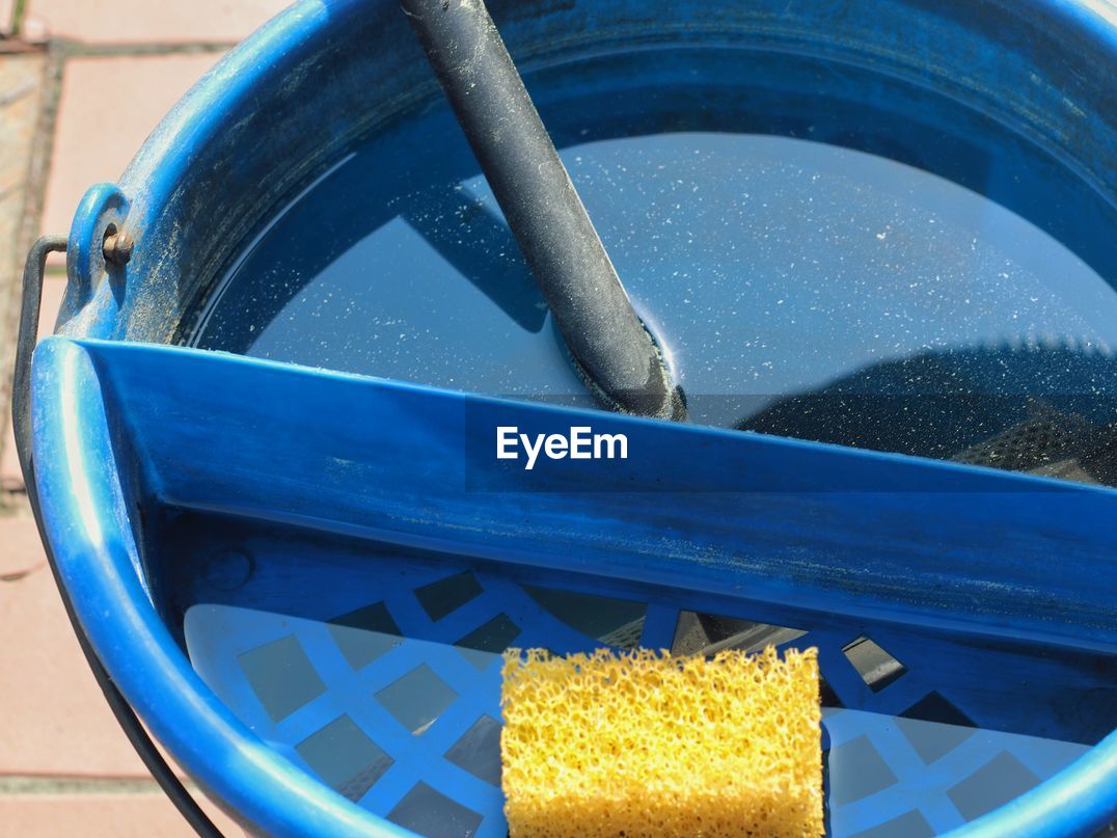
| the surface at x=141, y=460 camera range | 59.6cm. |
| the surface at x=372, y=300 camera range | 65.8cm. |
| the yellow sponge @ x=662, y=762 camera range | 55.1cm. |
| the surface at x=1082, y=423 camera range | 63.1cm. |
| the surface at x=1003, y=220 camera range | 66.5cm. |
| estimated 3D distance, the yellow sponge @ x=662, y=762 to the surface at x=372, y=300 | 19.0cm. |
